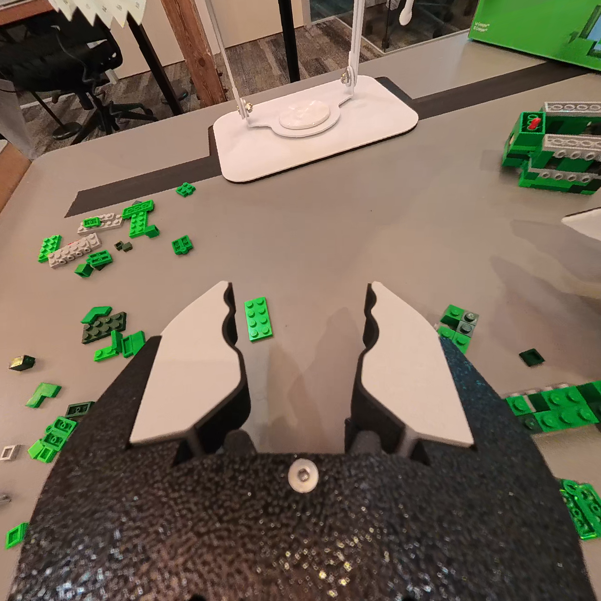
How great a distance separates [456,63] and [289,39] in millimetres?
1116

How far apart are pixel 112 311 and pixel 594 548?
0.307m

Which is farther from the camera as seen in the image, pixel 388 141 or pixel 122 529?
pixel 388 141

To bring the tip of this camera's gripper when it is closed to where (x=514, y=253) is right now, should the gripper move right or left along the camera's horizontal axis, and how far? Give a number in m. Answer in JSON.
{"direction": "right", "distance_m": 0.151}

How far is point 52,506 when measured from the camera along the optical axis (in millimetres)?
48

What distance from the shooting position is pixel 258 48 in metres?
2.563

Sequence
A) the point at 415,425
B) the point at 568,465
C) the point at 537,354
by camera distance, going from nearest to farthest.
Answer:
the point at 415,425 < the point at 568,465 < the point at 537,354

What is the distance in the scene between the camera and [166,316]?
0.643ft

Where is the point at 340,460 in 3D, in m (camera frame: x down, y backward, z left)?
(0.033, -0.052, -0.008)

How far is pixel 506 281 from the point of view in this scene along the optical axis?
169 mm

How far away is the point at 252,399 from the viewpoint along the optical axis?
154 mm

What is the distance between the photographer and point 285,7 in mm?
998

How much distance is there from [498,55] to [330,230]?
0.365 meters

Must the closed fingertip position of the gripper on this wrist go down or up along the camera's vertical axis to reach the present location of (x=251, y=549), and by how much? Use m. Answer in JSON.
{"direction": "down", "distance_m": 0.049}

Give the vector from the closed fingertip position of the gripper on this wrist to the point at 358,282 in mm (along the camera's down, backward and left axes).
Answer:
(-4, -42, -43)

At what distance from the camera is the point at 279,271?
0.202 meters

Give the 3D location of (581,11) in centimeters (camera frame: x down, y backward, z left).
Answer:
(-30.1, -26.3, -29.3)

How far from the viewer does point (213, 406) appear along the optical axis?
0.066 m

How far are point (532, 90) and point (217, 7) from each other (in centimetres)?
359.9

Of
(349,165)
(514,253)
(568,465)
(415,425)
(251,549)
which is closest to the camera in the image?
(251,549)

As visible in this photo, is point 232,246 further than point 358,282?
Yes

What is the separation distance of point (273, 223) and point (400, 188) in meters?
0.121

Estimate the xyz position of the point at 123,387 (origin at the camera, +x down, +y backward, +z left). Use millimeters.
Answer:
(25, -71, 50)

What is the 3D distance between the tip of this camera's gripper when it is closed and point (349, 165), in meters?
0.181

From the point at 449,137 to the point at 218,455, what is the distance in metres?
0.333

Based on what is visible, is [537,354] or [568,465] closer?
[568,465]

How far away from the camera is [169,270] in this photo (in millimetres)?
220
